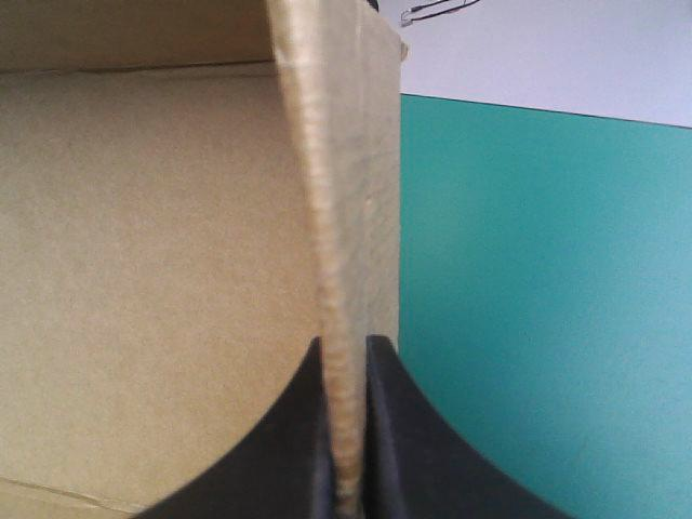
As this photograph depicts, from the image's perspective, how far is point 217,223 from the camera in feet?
0.685

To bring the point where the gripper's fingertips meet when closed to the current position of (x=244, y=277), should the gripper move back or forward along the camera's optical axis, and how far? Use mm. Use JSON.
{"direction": "forward", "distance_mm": 86}

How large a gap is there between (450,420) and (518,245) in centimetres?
16.8

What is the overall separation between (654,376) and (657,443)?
0.047 m

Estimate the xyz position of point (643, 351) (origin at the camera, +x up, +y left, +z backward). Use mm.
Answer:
(-88, -223, -402)

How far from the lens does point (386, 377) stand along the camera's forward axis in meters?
0.097

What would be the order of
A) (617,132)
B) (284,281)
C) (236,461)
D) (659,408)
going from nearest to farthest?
(236,461) → (284,281) → (659,408) → (617,132)

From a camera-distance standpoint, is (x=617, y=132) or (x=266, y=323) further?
(x=617, y=132)

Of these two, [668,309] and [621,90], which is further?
[621,90]

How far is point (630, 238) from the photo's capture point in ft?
1.480

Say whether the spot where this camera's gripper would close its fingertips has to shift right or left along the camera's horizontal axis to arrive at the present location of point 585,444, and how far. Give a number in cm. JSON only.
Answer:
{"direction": "right", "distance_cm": 17.2}

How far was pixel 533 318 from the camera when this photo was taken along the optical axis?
453mm

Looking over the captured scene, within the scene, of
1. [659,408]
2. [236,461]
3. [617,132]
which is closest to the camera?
[236,461]

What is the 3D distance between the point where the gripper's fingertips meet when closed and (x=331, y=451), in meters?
0.044

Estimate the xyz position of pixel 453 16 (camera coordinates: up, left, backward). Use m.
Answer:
(0.284, -0.142, -0.703)

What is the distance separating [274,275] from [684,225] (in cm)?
38.2

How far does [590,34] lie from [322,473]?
63.3cm

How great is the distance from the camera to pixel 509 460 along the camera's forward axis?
407 millimetres

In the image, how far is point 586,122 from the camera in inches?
20.97

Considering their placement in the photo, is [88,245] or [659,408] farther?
[659,408]

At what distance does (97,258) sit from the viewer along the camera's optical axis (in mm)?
223

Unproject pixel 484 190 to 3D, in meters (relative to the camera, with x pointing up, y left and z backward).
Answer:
(0.044, -0.142, -0.544)

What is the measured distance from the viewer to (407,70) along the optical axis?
27.30 inches

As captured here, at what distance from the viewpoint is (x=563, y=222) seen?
48.7cm

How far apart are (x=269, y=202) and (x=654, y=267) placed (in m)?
0.359

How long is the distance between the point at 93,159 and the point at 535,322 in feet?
1.198

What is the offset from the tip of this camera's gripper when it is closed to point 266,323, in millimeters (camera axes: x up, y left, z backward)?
(-3, 32, -86)
